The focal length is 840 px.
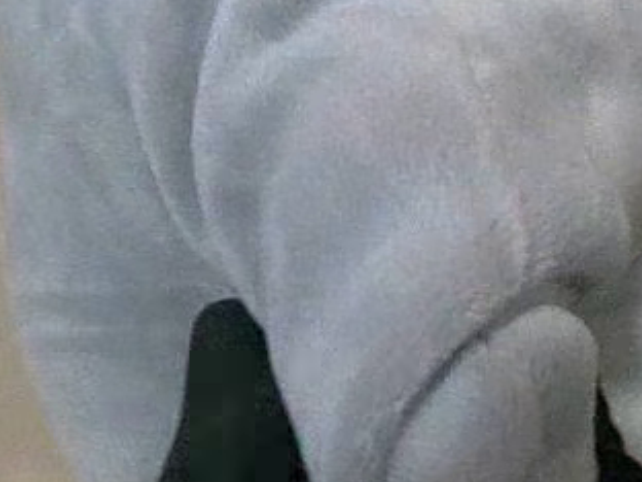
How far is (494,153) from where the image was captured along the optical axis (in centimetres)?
6.3

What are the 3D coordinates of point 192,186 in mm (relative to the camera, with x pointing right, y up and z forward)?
(-12, 5, 81)

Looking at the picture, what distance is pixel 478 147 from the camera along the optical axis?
63 millimetres

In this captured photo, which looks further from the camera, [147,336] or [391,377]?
[147,336]

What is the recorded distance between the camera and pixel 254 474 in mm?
60

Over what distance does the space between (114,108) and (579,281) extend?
5.9 centimetres

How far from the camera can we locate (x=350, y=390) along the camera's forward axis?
5.7 centimetres

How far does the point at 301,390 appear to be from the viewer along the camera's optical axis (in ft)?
0.20

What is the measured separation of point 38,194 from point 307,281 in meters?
0.07

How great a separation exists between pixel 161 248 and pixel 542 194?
0.186 ft

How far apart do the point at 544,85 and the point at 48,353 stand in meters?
0.09

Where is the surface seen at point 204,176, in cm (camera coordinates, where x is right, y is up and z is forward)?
(-1.0, 0.6, 7.5)

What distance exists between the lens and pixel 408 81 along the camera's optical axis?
67mm

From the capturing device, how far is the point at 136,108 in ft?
0.28

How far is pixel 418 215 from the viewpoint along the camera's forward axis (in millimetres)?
60

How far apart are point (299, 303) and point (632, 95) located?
4.1 centimetres

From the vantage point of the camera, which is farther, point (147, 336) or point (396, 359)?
point (147, 336)

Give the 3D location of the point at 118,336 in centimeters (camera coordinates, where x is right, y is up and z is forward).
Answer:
(-2.8, -1.3, 11.5)

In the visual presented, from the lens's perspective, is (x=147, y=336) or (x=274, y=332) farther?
(x=147, y=336)

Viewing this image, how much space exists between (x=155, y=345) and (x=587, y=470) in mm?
67

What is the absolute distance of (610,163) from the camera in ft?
0.24
